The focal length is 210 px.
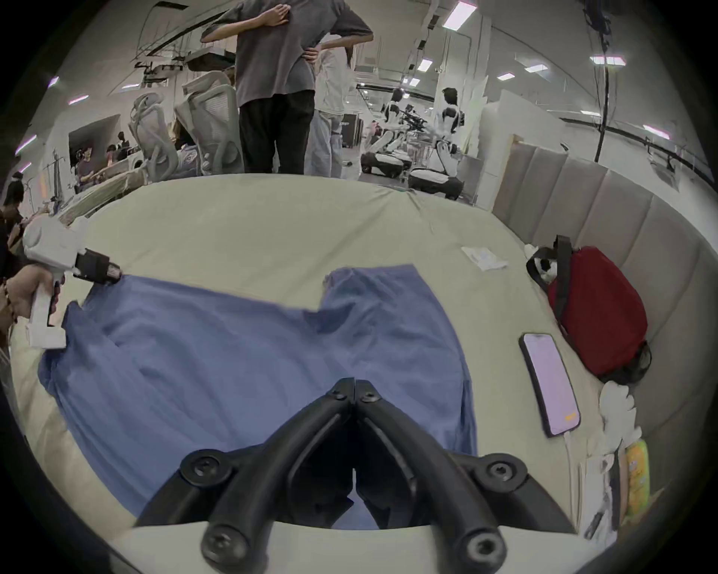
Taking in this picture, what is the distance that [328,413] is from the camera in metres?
0.076

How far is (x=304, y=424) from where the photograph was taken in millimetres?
66

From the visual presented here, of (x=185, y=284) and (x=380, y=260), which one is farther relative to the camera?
(x=380, y=260)

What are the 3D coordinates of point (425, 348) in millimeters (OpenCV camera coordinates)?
(75, 69, 225)

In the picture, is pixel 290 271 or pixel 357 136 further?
pixel 357 136

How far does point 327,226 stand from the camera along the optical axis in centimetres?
43.2

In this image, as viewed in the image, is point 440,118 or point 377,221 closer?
point 377,221

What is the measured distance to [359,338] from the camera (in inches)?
8.92

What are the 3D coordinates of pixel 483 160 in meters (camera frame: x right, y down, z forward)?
(1.659, -1.695, 2.200)

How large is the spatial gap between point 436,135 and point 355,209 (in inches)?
94.02

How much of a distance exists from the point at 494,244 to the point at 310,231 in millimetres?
474

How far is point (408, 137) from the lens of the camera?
2930mm

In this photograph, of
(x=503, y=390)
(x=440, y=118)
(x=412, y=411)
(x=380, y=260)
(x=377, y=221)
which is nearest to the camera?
(x=412, y=411)

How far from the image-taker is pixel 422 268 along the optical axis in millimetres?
358

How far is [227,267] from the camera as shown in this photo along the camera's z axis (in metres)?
0.294

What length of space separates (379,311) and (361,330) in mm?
37

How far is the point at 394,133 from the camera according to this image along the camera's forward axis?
9.267 feet

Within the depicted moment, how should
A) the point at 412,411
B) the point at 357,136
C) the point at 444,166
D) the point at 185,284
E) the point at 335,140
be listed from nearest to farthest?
the point at 412,411
the point at 185,284
the point at 335,140
the point at 444,166
the point at 357,136

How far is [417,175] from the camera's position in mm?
2375

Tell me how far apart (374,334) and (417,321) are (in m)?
0.061

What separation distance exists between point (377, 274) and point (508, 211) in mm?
686

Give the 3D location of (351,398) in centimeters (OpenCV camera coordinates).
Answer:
(-0.3, 5.0, 8.8)

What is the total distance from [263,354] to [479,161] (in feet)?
10.800
